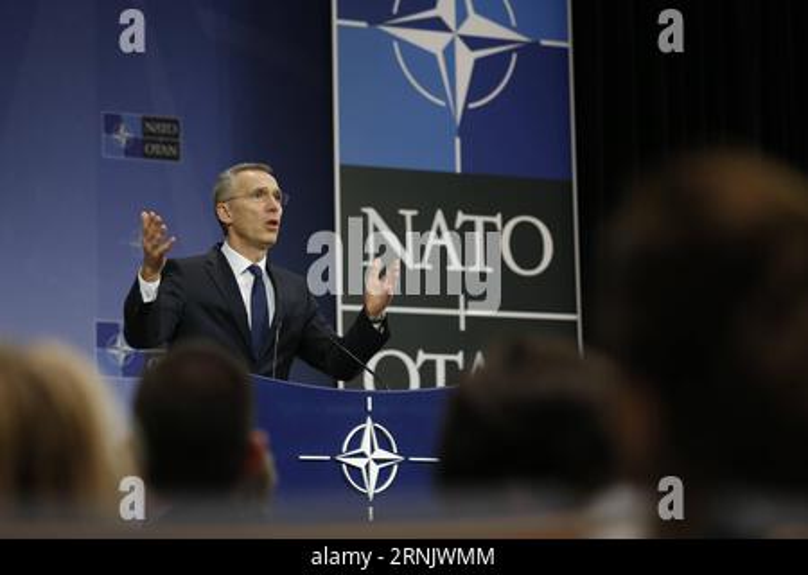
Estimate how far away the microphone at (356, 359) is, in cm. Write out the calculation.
Edges: (331, 336), (389, 389)
Physical span across the view ~ 26.9 cm
Span in the image = sqrt((389 - 331)**2 + (389 - 336)**2) = 79 px
Focal length ~ 3050 px
Distance from the camera = focal length * physical span / span in the image = 3050 * 26.9 / 79 = 1038.5 cm
